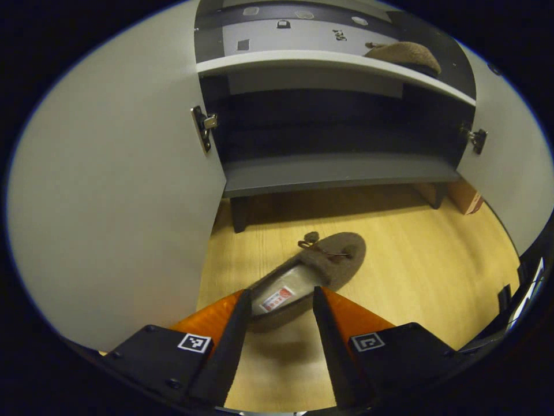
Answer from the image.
Calculate the distance from pixel (x=180, y=326) to pixel (x=371, y=320). (Unit: m) Leave out the unit. Answer: 0.102
What's the distance from my viewpoint to pixel (x=371, y=320), in m? Leave out the unit. Answer: 0.071
How far from the camera would you say pixel (x=228, y=325) is, in m? Leave out the unit. Answer: 0.077
Not the pixel distance, the real one: how far is pixel (x=332, y=344) from pixel (x=227, y=346), in m? Leave out the unit. Answer: 0.049
Depth reading at pixel (x=223, y=342), in m? Leave out the unit. Answer: 0.061
Camera-to-pixel (x=332, y=344) range, in m? Leave out the unit. Answer: 0.061
